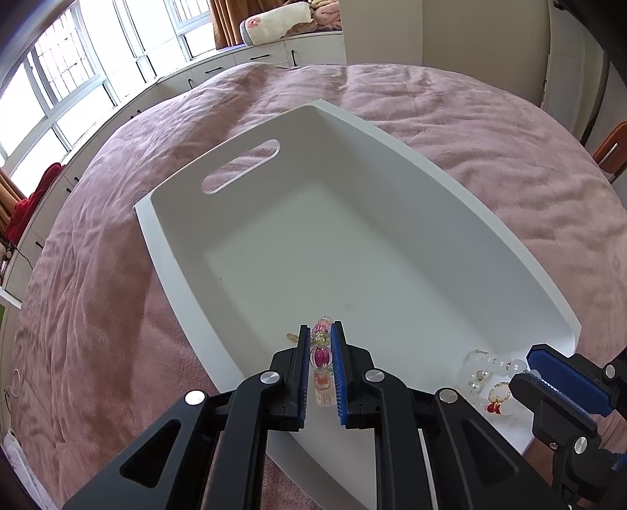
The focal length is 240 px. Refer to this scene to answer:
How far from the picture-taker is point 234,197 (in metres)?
0.21

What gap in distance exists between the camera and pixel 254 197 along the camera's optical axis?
22.6cm

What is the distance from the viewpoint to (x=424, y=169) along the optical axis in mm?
140

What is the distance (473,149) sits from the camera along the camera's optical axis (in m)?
0.28

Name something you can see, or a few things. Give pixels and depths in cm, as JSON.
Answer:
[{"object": "white tray", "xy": [376, 130], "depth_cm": 15.8}]

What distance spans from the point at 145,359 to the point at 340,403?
0.22m

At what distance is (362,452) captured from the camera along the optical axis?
0.15 m

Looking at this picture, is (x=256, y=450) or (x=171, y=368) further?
(x=171, y=368)

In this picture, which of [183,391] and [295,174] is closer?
[183,391]

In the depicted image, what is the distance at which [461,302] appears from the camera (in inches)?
7.25

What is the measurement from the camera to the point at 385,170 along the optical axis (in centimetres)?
16.9

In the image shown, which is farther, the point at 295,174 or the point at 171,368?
the point at 295,174

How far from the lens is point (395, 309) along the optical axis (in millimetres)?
201

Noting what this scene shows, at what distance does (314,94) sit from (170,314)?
0.46m

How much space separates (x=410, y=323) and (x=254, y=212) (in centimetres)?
18.6

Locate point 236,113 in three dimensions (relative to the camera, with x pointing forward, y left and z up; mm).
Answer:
(381, 157, 309)

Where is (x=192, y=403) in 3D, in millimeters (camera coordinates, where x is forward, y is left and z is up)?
(62, 40, -43)

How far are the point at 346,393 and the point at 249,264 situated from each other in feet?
0.58
